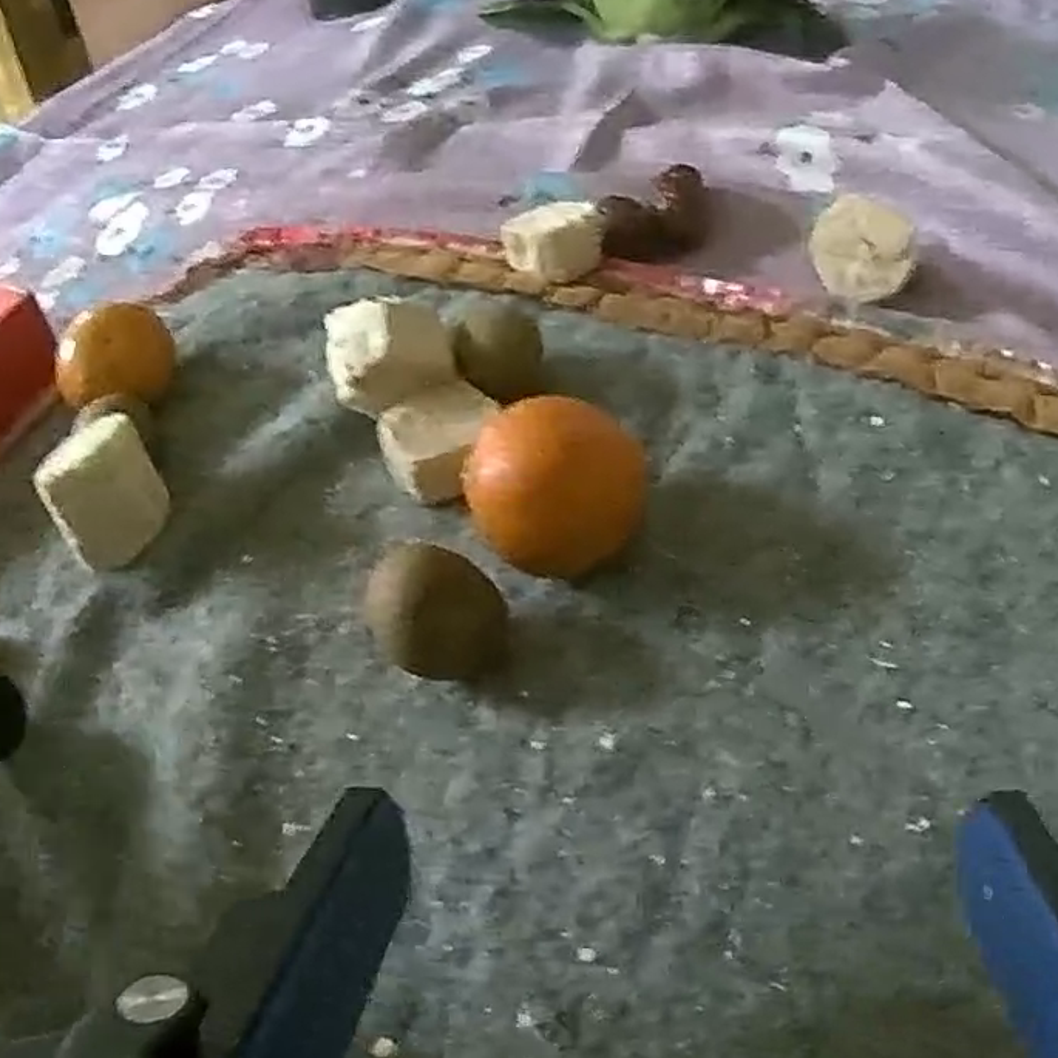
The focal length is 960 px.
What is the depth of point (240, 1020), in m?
0.068
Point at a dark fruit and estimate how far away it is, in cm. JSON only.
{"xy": [674, 209], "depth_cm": 25.5}
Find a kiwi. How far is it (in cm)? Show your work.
Position in the image: (439, 607)
Endpoints: (364, 591), (511, 635)
Size in pixels = sqrt((511 - 364)**2 + (635 - 591)**2) = 153 px
Actual size ~ 2.7 cm
Depth = focal length * actual size / size in pixels = 960 * 2.7 / 153 = 16.9 cm
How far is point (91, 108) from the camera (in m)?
0.416
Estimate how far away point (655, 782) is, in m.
0.158
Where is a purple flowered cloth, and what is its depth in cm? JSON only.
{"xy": [1044, 115], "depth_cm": 32.4}
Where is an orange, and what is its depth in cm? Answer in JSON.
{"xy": [556, 482], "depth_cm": 16.6}
